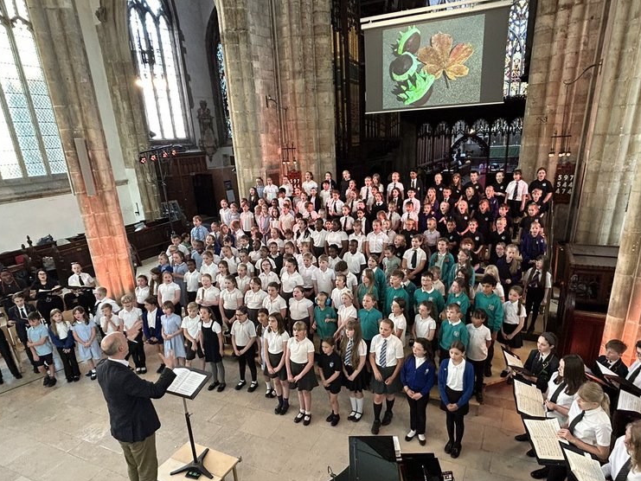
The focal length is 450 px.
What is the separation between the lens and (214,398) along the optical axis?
6883mm

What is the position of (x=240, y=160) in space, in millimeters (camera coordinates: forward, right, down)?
(14527, -2463, -2399)

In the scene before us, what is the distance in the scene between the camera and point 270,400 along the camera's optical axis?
676 centimetres

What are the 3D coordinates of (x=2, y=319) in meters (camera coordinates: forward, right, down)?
(8.01, -5.64, 1.44)

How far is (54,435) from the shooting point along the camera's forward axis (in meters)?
6.24

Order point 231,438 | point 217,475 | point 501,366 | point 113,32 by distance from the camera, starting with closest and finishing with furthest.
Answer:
1. point 217,475
2. point 231,438
3. point 501,366
4. point 113,32

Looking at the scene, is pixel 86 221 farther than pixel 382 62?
No

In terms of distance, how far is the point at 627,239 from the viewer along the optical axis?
541 centimetres

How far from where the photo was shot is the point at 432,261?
7.87m

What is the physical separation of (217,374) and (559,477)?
4.96 m

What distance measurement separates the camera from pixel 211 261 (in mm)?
8813

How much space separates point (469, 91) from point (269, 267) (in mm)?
8649

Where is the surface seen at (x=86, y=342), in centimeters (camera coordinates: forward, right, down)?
(756, -395, 175)

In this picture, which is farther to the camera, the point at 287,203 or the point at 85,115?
the point at 287,203

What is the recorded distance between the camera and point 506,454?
17.2 feet

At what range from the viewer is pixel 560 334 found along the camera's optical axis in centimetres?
692

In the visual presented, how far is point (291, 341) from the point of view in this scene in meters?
6.07

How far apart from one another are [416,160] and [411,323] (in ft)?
61.0

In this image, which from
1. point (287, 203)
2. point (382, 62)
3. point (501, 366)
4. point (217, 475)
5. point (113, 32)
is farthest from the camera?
point (113, 32)

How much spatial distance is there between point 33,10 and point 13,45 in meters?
10.1

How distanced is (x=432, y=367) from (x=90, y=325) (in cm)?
583

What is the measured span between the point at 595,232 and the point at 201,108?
20590mm

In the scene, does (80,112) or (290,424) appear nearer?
(290,424)
